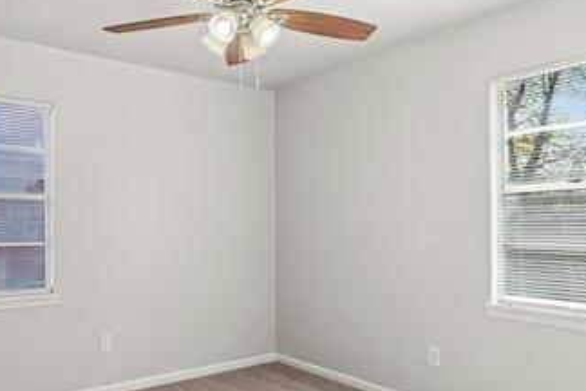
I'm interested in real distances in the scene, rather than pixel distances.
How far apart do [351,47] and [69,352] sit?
2.95 meters

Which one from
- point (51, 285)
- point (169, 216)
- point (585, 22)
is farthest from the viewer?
point (169, 216)

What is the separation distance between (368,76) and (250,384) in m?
2.54

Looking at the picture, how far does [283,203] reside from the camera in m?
4.96

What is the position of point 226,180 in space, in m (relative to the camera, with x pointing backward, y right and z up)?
(-4.71, -0.59, 0.13)

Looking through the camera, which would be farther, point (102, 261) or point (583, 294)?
point (102, 261)

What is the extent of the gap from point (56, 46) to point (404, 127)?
8.17 ft

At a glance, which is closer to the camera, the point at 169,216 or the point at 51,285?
the point at 51,285

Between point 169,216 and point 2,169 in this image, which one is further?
point 169,216

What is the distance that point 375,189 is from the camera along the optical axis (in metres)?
4.12

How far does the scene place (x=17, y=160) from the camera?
358 cm

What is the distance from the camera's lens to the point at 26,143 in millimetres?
3625

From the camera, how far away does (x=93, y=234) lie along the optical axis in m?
3.86

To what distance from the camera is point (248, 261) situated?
484cm

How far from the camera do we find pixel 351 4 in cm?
321

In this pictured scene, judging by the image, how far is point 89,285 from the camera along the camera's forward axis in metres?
3.81

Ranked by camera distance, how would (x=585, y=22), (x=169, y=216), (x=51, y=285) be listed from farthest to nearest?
(x=169, y=216) → (x=51, y=285) → (x=585, y=22)

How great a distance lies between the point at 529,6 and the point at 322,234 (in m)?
2.16

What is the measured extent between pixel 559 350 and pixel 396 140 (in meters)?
1.69

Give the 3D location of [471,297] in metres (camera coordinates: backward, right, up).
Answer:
(-3.50, 1.10, -0.65)

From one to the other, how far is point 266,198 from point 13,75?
7.70ft

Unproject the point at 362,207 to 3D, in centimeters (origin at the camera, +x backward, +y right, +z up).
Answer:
(-421, 51, -10)

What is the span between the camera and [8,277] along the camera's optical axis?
3.49m
